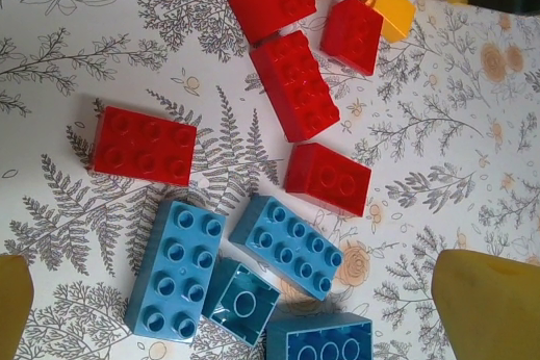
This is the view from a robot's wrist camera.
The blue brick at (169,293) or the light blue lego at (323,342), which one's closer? the blue brick
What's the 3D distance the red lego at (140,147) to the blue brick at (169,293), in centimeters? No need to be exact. 7 centimeters
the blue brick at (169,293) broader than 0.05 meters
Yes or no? no
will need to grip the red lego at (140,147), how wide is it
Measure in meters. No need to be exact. 0.03 meters
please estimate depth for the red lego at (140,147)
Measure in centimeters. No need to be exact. 20 centimeters
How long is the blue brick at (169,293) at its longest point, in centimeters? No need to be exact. 6 centimeters
